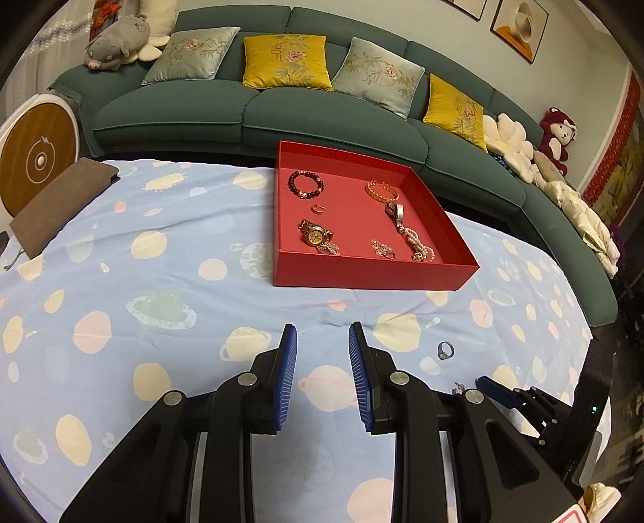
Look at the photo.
Determine whether point (514, 342) or point (487, 149) is closer to the camera.
Point (514, 342).
From the camera's viewpoint, is point (347, 250) closer in than point (525, 270)? Write 1 for yes and 0 for no.
1
So which is further, point (215, 349) or point (224, 250)?
Point (224, 250).
How far away does point (211, 217) sit from the point where this was shot?
27.3cm.
